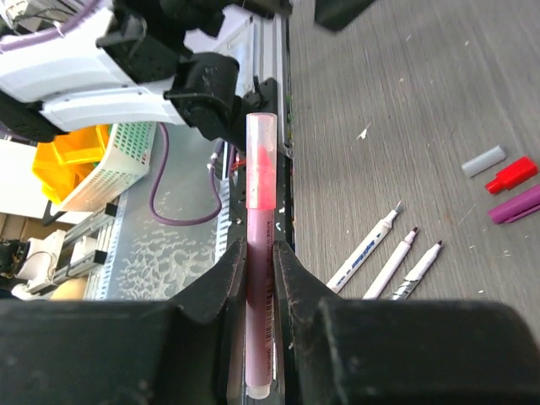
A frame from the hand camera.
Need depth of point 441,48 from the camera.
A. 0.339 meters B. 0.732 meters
A
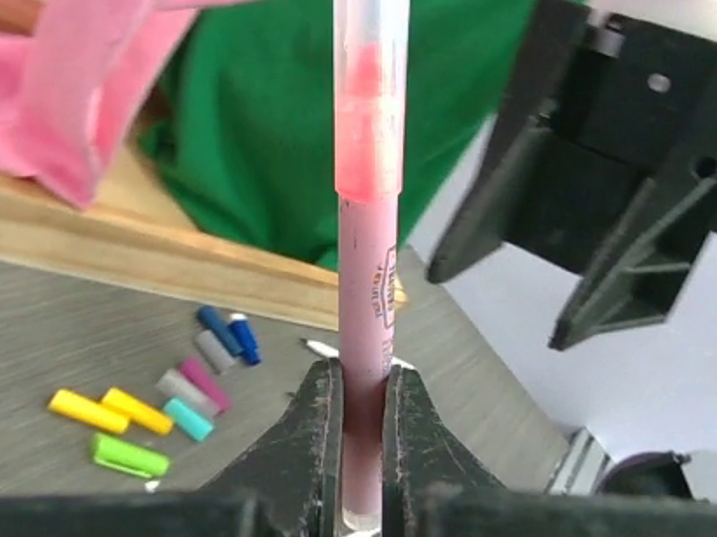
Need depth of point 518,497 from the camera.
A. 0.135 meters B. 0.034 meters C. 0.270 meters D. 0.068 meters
B
